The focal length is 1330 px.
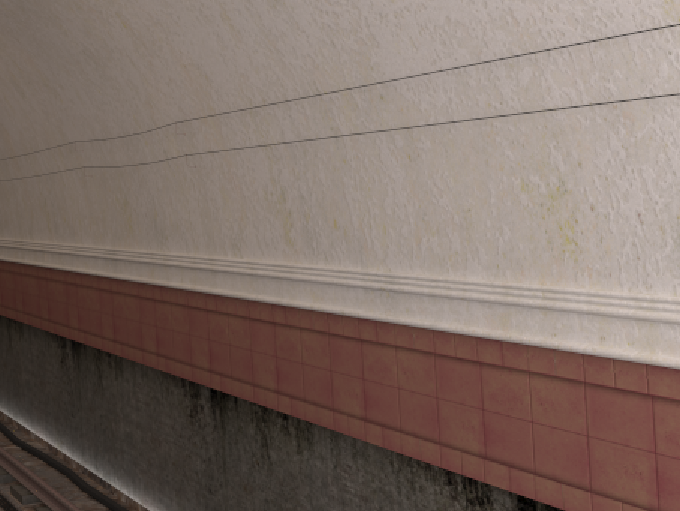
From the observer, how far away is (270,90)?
754cm

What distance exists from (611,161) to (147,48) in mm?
4553

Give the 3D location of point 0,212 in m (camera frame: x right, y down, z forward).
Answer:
(-3.98, -0.51, 15.41)

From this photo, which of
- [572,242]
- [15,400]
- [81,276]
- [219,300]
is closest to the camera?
[572,242]

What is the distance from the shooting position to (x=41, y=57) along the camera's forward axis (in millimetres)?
10963

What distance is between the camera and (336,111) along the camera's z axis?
22.8ft

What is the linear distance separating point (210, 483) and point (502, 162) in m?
4.95

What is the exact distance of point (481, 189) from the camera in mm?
5921

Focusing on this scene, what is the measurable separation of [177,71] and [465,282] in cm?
325

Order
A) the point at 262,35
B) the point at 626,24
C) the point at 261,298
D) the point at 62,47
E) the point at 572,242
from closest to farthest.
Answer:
the point at 626,24 < the point at 572,242 < the point at 262,35 < the point at 261,298 < the point at 62,47

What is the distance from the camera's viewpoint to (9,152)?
552 inches

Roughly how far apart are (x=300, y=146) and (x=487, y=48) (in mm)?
2170

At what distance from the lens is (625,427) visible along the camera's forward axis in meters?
5.24

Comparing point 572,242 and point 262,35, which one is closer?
point 572,242

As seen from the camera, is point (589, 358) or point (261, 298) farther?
point (261, 298)

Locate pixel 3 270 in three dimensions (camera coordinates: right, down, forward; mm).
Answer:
(-4000, 179, 15652)

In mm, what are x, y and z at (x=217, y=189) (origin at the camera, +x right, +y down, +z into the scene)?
(-818, -442, 8849)

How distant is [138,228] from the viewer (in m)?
10.6

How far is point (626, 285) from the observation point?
5135mm

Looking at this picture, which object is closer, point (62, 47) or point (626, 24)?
point (626, 24)

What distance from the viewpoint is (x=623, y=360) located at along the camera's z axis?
5.21 metres

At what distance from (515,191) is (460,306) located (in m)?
0.78

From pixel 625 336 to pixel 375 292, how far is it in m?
2.06
